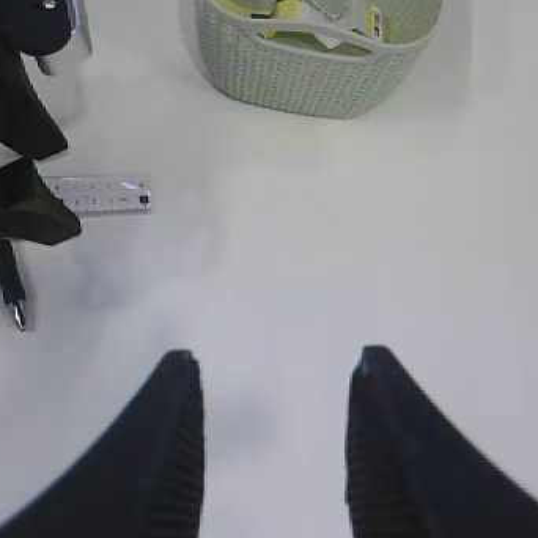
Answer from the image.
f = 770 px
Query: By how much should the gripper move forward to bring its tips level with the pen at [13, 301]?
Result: About 26.3 cm.
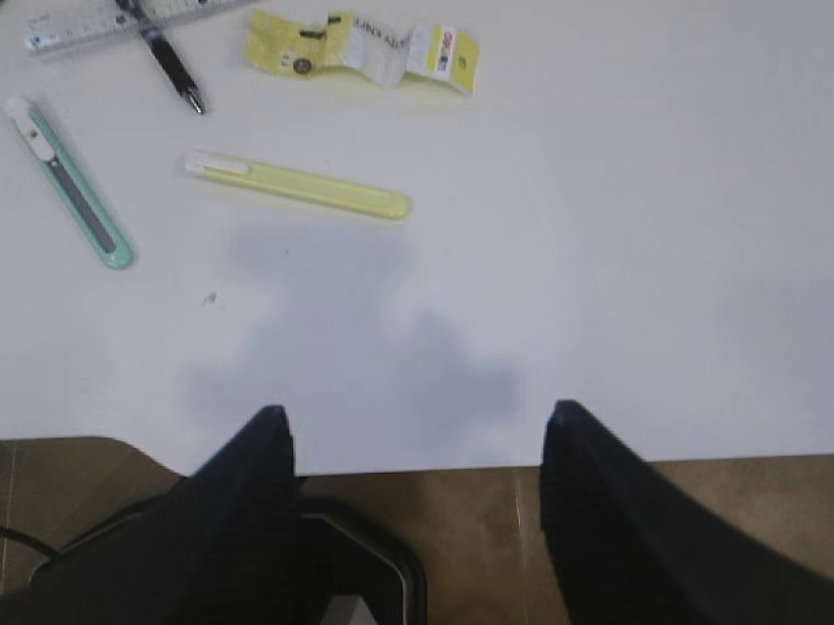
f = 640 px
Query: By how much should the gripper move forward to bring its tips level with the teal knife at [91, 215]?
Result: About 25.1 cm.
